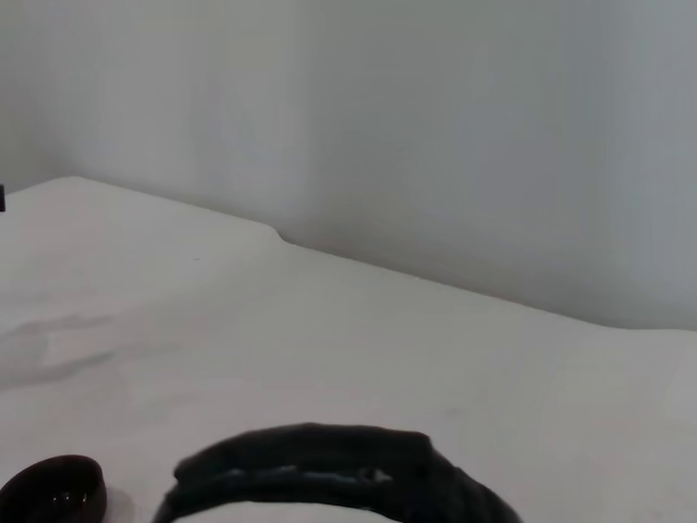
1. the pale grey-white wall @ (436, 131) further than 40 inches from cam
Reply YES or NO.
NO
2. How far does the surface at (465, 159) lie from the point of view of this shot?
Maybe 54.0 centimeters.
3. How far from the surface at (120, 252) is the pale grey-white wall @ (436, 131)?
I get 35.8 centimeters.
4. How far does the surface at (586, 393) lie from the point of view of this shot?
I'd estimate 41.7 centimeters.
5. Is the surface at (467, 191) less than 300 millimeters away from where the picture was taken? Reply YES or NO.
NO
